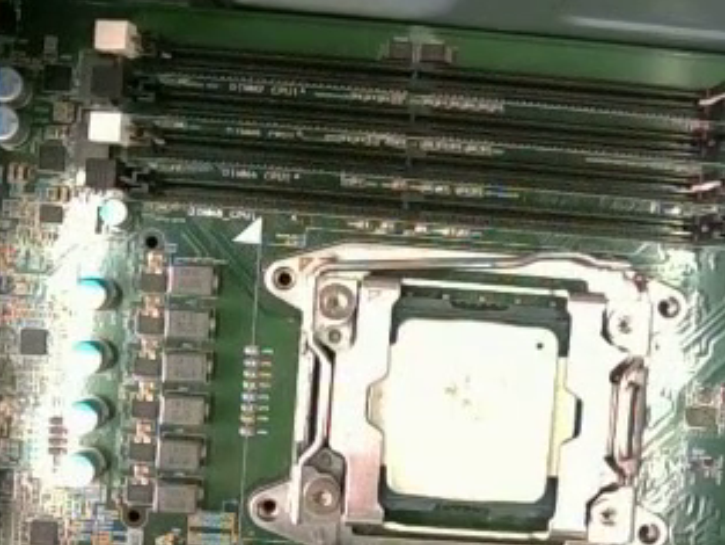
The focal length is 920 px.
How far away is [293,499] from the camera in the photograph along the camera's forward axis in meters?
0.219

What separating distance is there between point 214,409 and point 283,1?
100mm

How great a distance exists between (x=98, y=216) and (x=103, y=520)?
74 millimetres

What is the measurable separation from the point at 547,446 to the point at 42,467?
123 millimetres

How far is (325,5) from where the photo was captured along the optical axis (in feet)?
0.747

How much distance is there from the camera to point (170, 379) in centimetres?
21.7

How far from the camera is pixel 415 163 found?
22.6 cm

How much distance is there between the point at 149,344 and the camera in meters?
0.222

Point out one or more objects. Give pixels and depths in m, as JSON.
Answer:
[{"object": "cpu", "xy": [471, 404], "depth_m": 0.218}]

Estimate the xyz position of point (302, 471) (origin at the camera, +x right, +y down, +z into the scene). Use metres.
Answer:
(-0.015, 0.048, 0.219)

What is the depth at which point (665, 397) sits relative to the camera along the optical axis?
22.9 cm

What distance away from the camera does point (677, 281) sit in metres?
0.230

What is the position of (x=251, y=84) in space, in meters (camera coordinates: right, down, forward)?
(-0.027, -0.045, 0.226)

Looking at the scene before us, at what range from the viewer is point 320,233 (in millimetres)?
226

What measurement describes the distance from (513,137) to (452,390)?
63 millimetres
